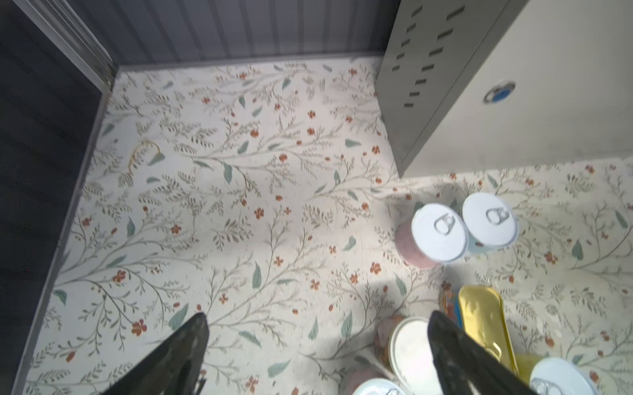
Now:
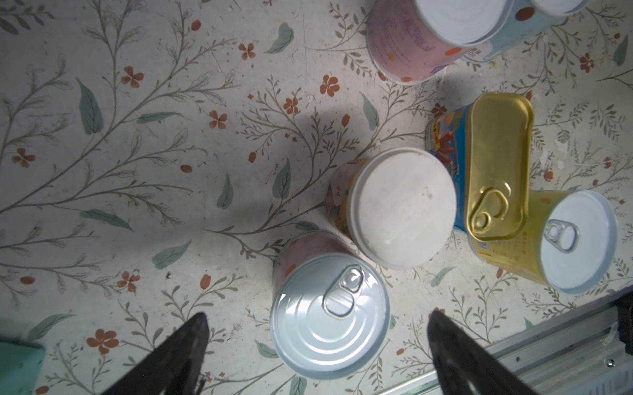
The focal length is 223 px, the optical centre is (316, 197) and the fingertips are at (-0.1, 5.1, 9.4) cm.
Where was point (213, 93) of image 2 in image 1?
[314, 270]
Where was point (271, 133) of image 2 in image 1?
[342, 293]
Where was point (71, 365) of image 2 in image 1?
out of view
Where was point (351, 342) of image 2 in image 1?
out of view
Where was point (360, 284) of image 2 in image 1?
out of view
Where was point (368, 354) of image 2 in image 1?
out of view
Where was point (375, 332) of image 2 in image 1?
out of view
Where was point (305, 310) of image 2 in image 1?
out of view
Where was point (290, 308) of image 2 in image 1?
out of view
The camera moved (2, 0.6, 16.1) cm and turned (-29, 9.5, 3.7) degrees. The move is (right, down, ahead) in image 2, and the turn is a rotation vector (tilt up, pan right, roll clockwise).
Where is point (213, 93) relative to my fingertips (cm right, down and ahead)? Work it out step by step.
Same point in image 1: (314, 270)
Lens distortion: small
With the camera's turn undone = (314, 270) rotated by (29, -9.5, -3.7) degrees = (278, 155)
Parallax in x = 278 − 213 = 65 px
Pixels from centre = 278 − 316 = -38 px
Depth = (focal length × move right − pixels from centre × move ahead) ÷ parallax = (223 × 2 − (-38) × 16.1) ÷ 65 = (446 − (-611.8)) ÷ 65 = 1057.8 ÷ 65 = 16.3 cm
Right of the camera ≈ -7.6 cm
Down from the camera ≈ -7.1 cm
From the fingertips = (right, down, depth) − fingertips = (-7.6, -7.1, 16.3) − (-0.1, 5.1, 9.4) = (-7.5, -12.2, 6.9) cm
Between the fingers? no
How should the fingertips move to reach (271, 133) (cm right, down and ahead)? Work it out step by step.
Same point in image 1: (342, 293)
Lens distortion: small, but non-square pixels can throw off triangulation
Estimated depth ≈ 17.9 cm
Right of the camera ≈ -3.7 cm
Down from the camera ≈ -4.9 cm
From the fingertips = (right, down, depth) − fingertips = (-3.7, -4.9, 17.9) − (-0.1, 5.1, 9.4) = (-3.6, -10.0, 8.5) cm
Between the fingers? no
